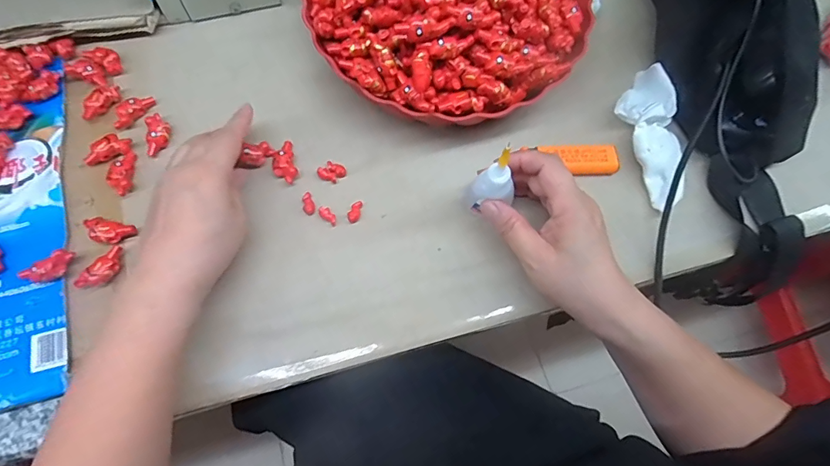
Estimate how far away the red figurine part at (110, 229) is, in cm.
34.3
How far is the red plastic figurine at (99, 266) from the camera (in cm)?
32.8
